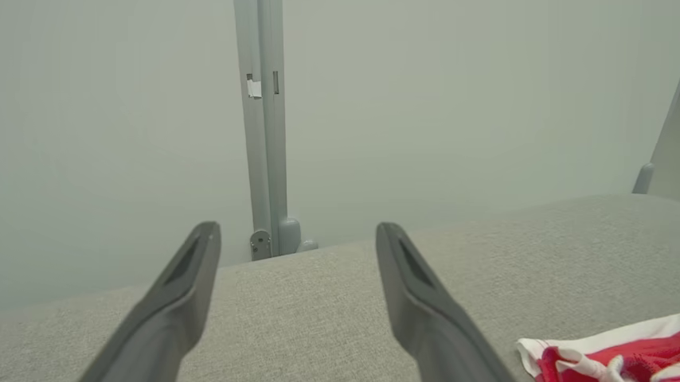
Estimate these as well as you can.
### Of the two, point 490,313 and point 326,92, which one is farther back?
That would be point 326,92.

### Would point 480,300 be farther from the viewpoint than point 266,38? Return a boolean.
False

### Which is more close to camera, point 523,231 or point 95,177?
Point 523,231 is nearer.

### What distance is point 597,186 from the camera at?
1.011 meters, roughly.

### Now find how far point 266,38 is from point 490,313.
It comes to 0.472 meters.

